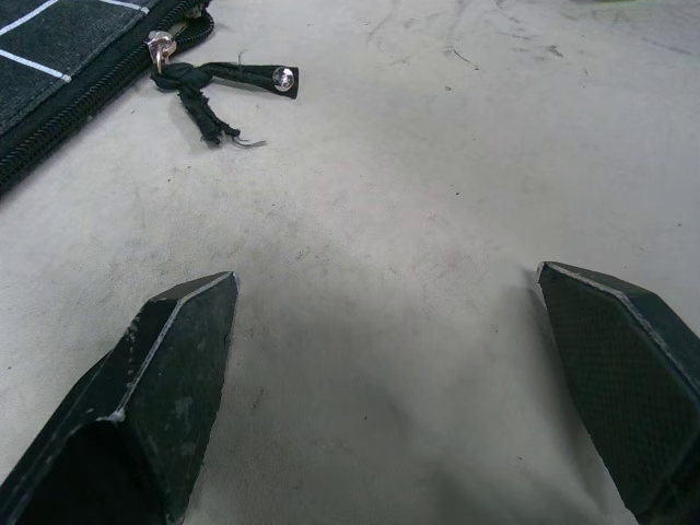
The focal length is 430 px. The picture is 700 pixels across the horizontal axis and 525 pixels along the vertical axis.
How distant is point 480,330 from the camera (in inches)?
3.88

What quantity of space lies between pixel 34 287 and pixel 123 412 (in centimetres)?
7.2

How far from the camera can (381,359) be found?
3.75 inches

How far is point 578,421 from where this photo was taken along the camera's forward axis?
87 millimetres

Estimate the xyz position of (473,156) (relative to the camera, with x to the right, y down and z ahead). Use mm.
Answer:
(36, -34, 128)

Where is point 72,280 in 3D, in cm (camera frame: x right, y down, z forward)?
(-7.0, 0.2, 10.8)

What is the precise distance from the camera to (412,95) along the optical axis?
145mm

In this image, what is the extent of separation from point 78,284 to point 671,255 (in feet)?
0.48

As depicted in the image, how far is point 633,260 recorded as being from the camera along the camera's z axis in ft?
0.35

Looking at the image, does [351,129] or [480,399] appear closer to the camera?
[480,399]

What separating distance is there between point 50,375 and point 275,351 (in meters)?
0.05

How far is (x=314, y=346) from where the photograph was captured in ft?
0.32

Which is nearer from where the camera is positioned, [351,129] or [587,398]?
[587,398]

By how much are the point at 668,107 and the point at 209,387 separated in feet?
0.52

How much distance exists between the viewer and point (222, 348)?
9.3cm

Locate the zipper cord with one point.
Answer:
(190, 79)

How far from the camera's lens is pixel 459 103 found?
14.2 centimetres
